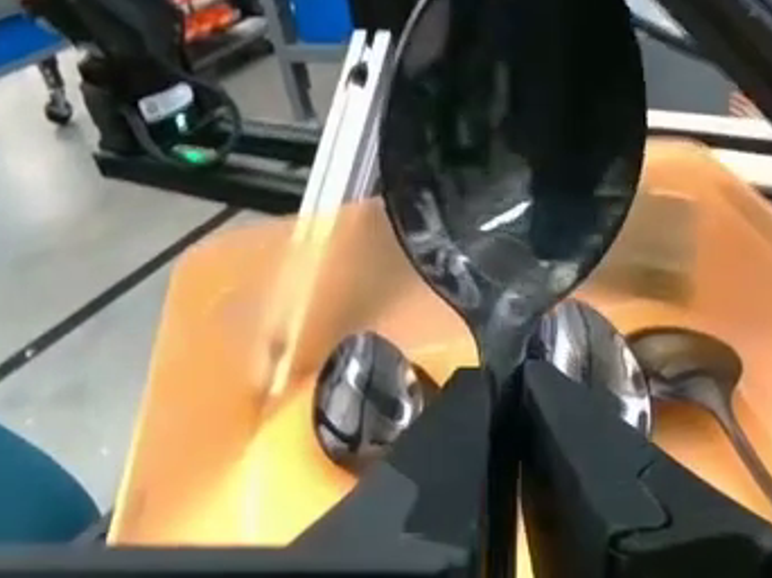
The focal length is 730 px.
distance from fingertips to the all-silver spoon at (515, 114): 4.4 cm
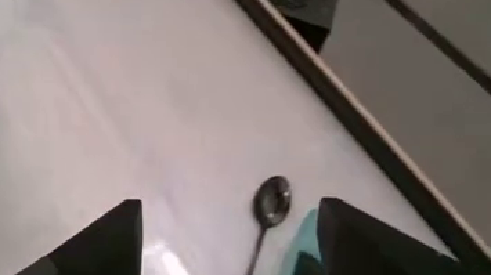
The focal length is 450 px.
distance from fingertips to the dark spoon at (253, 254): 35.7 cm
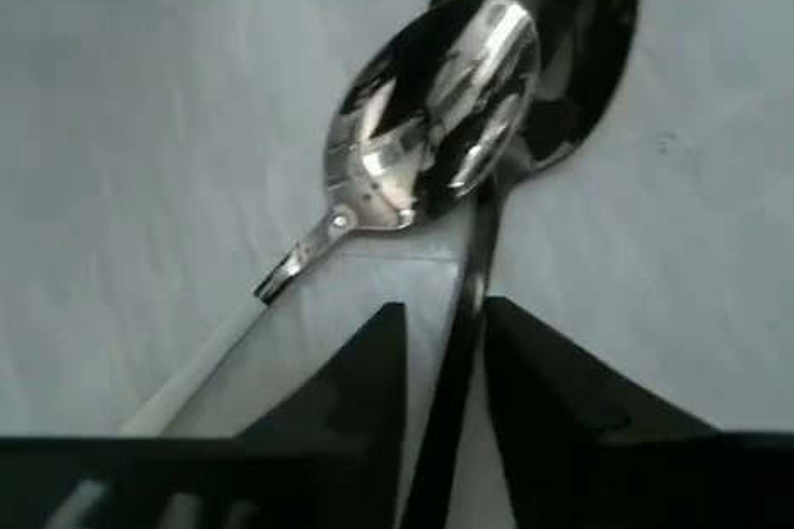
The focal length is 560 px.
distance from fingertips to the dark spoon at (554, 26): 6.0 cm
